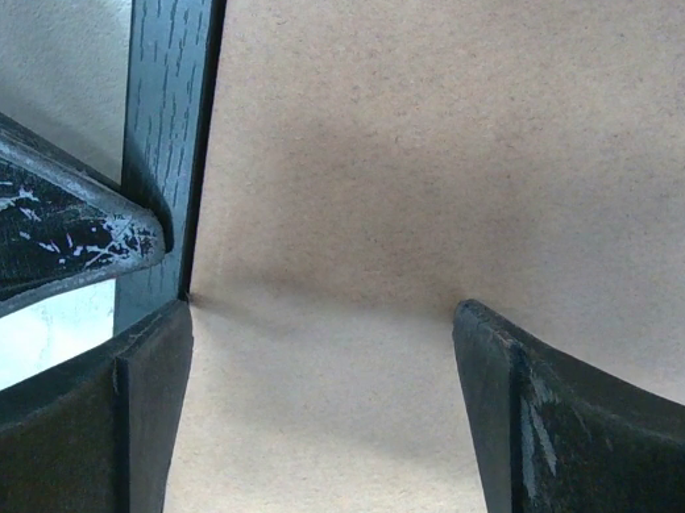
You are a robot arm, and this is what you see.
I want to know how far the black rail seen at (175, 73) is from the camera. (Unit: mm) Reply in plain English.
The distance from the camera to the black rail seen at (175, 73) is 142 millimeters.
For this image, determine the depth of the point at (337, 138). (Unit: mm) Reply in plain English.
The point at (337, 138) sits 143 millimeters from the camera.
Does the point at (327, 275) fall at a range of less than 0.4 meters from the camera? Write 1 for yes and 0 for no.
1
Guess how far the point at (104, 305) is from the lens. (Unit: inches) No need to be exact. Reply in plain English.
The range from the camera to the point at (104, 305) is 7 inches.
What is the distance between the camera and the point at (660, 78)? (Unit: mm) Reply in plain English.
The camera is separated from the point at (660, 78) by 129 millimeters.
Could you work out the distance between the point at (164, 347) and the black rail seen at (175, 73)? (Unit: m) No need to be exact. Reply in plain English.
The black rail seen at (175, 73) lies at a distance from the point at (164, 347) of about 0.07 meters.
